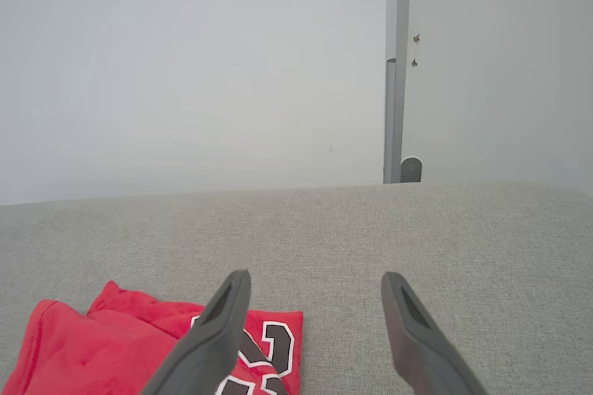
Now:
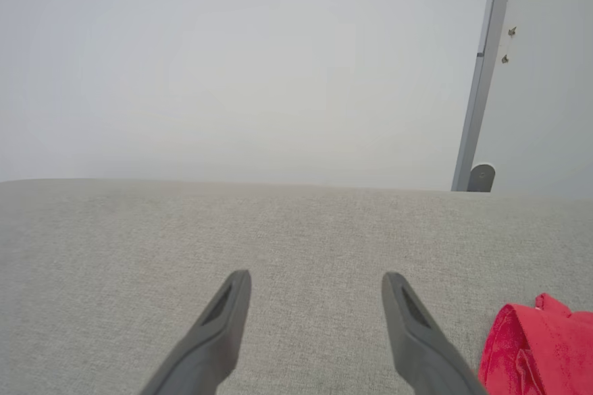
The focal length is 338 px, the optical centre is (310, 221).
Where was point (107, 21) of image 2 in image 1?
[42, 49]
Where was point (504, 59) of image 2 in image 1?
[413, 62]
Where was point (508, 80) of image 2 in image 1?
[421, 80]
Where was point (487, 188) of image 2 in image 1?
[418, 179]
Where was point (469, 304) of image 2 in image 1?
[368, 276]
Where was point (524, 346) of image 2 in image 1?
hidden
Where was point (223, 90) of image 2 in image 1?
[164, 107]
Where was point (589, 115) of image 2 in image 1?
[494, 106]
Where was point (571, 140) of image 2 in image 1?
[483, 129]
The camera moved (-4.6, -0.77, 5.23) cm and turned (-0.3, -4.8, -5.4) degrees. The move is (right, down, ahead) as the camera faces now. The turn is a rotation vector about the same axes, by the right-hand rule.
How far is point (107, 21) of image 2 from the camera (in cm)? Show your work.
In image 1: (42, 49)
Lens distortion: too large to triangulate
Depth ≈ 58.5 cm
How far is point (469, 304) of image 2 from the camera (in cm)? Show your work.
In image 1: (368, 276)
Lens distortion: small
Corrected for the turn = (368, 276) rotated by (0.3, 4.8, 5.4) degrees = (392, 282)
Parallax in x = 392 − 469 = -77 px
Pixels from centre = 392 − 310 = 82 px
Depth = (focal length × move right − pixels from centre × move ahead) / parallax = (338 × (-4.6) − 82 × 5.23) / (-77) = (-1554.8 − 428.86) / (-77) = -1983.66 / (-77) = 25.8 cm
